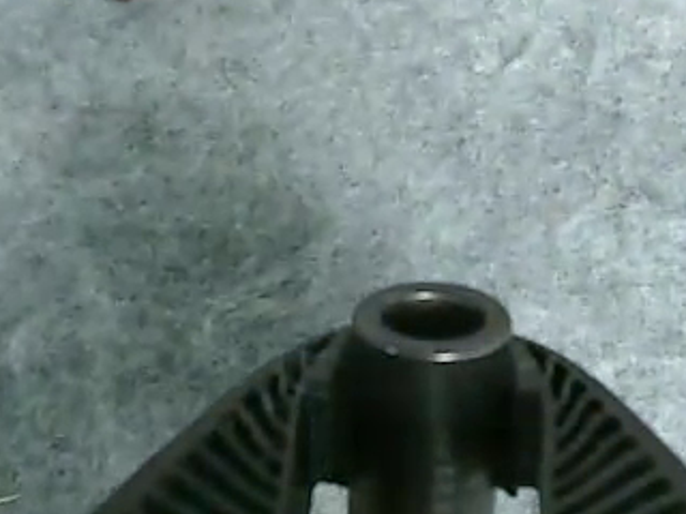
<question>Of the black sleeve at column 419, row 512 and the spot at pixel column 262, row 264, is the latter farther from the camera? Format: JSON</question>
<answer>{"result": true}</answer>
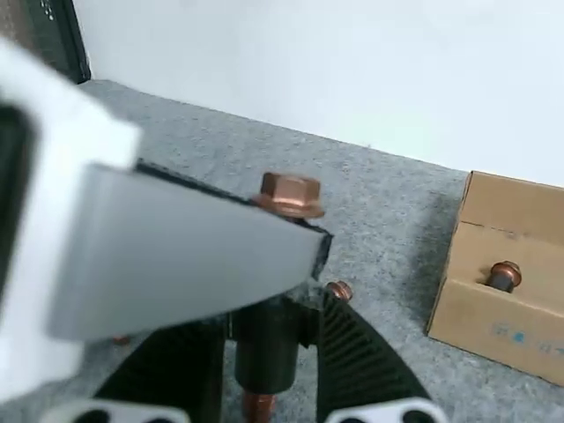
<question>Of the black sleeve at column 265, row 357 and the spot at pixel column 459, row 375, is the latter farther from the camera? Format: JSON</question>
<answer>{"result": true}</answer>
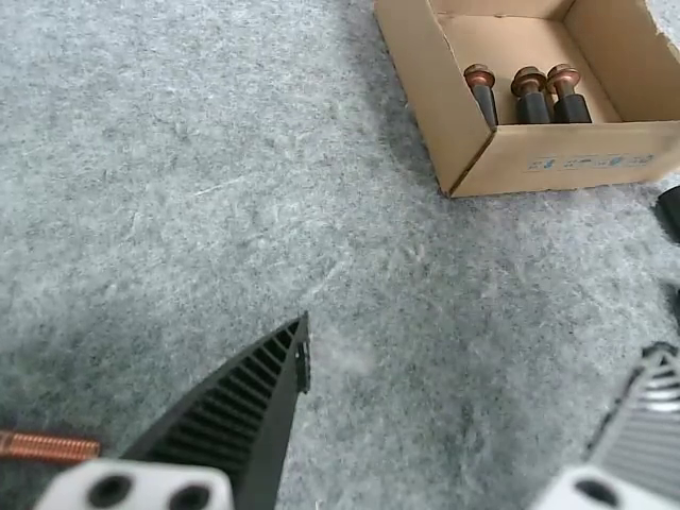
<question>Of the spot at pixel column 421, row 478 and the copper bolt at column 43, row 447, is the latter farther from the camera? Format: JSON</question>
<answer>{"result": false}</answer>
